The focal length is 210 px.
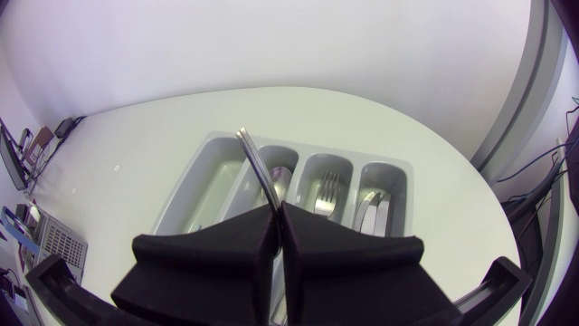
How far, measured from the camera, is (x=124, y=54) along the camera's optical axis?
0.449 metres

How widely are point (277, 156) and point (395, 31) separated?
34.2cm

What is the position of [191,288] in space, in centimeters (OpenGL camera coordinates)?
(-2.0, -3.0, -3.5)

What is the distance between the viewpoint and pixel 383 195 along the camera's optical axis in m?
0.243

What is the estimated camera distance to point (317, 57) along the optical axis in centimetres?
40.4

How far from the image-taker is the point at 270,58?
42.6cm

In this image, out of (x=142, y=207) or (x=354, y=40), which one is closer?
(x=142, y=207)

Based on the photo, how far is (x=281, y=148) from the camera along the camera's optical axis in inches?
10.20

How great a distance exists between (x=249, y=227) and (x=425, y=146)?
0.338 metres

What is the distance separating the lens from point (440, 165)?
25.6 centimetres

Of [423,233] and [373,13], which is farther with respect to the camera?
[373,13]

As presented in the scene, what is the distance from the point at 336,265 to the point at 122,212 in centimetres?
42.1

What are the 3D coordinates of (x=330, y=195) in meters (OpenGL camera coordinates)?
(0.062, -0.053, -0.250)

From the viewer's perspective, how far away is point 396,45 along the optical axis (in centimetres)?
33.3

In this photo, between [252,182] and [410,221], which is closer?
[410,221]

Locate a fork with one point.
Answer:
[255, 167]

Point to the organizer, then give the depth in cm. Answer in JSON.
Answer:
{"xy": [194, 185], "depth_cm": 27.4}

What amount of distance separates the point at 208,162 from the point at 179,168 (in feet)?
0.299

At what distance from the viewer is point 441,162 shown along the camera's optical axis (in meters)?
0.259
